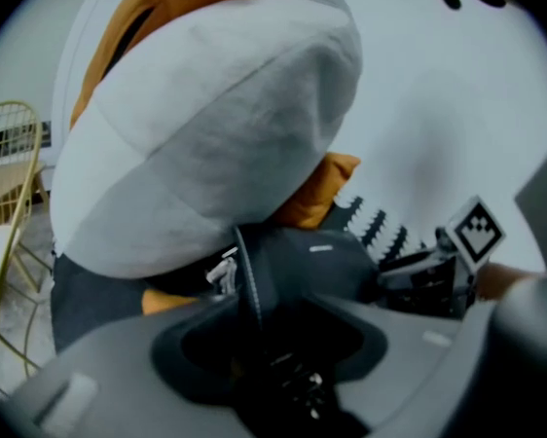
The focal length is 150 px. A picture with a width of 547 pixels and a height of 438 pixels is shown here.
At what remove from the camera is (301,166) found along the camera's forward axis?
152 millimetres

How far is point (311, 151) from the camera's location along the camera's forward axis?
138mm

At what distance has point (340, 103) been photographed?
0.349ft

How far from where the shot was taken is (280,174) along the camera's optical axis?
0.14 meters

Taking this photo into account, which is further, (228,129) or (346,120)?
(346,120)

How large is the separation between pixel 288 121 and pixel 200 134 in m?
0.06

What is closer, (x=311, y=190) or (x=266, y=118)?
(x=266, y=118)

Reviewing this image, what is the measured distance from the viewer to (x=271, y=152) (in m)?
0.10

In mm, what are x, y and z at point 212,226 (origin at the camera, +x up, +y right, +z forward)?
(-7, -58, 133)

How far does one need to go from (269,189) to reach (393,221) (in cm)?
31.8

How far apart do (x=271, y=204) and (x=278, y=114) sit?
107 millimetres

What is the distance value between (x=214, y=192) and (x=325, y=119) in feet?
0.38

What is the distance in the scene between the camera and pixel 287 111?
0.08 metres

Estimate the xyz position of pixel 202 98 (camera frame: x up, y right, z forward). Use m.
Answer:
(0.064, -0.037, 0.061)

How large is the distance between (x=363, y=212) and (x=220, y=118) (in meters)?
0.34

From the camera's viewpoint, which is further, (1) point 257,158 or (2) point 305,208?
(2) point 305,208

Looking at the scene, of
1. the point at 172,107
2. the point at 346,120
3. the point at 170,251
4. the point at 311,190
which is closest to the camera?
the point at 172,107

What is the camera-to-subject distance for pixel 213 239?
0.478ft

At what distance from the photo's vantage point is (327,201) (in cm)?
26.5

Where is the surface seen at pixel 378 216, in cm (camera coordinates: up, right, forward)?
(0.6, 23.8, 29.5)

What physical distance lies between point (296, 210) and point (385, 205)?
9.46 inches

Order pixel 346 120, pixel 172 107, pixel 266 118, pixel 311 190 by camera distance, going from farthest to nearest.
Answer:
pixel 346 120, pixel 311 190, pixel 266 118, pixel 172 107

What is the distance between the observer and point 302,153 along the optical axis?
0.13 meters
